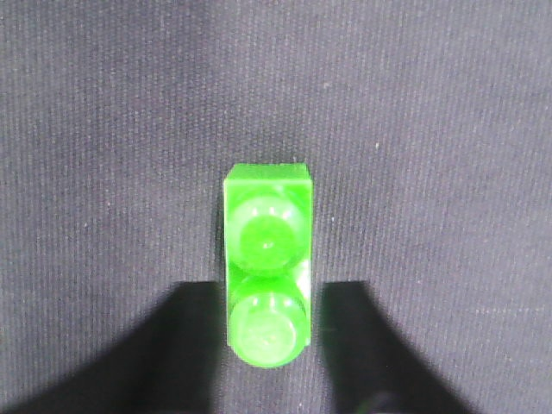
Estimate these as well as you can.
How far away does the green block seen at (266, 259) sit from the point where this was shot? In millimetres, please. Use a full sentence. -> The distance between the lens and the green block seen at (266, 259) is 134 mm.
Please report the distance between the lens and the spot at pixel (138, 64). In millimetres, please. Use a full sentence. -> The z-distance from the camera to the spot at pixel (138, 64) is 173 mm.
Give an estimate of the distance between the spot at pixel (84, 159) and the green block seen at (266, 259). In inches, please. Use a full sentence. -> Measured in 3D, the distance from the spot at pixel (84, 159) to the green block seen at (266, 259) is 3.8 in.
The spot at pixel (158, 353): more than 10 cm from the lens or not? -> nope
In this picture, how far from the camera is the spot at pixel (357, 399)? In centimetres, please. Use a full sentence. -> Along the camera's viewing axis, the spot at pixel (357, 399) is 6.7 cm out.
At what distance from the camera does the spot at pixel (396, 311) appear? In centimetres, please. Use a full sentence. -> The range from the camera to the spot at pixel (396, 311) is 19.4 cm.
